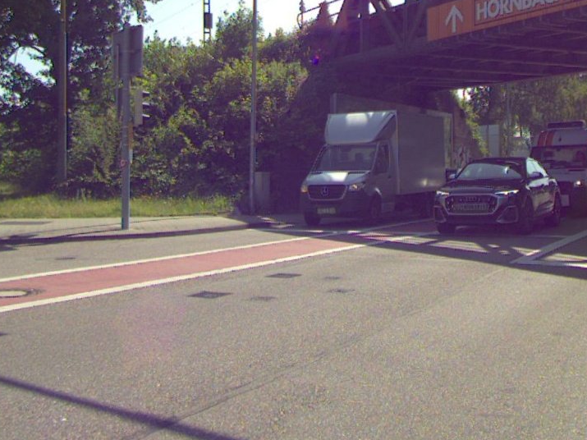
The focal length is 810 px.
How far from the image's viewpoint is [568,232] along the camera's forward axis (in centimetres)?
1791

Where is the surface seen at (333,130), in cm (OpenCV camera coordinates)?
(110, -241, 2249)

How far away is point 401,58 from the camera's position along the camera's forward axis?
30.5 meters

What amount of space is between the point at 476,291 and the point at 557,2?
1270 centimetres

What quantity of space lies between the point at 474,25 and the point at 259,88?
27.6 feet

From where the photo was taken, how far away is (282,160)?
2686 cm

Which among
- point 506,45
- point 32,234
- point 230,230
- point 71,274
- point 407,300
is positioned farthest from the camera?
point 506,45

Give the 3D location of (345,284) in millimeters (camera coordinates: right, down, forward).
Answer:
(666, 797, 10710)

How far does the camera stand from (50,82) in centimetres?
3282

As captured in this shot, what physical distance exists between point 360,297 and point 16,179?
121 feet

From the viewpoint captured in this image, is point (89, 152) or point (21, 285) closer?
point (21, 285)

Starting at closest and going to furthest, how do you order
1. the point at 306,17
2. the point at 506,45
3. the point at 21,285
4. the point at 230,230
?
1. the point at 21,285
2. the point at 230,230
3. the point at 506,45
4. the point at 306,17

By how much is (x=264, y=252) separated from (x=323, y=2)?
19617 mm

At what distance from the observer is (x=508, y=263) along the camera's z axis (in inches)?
490

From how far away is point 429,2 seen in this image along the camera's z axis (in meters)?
25.9

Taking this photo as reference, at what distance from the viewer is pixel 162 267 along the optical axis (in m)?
12.6

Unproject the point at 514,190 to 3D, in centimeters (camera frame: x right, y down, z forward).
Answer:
(464, -60, 1718)

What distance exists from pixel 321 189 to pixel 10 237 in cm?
797

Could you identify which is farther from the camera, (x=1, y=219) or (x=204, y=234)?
(x=1, y=219)

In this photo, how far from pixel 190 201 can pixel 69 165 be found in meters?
7.46

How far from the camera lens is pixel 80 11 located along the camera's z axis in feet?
104

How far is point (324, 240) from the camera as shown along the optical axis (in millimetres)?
16805

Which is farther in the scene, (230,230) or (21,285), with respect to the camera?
(230,230)
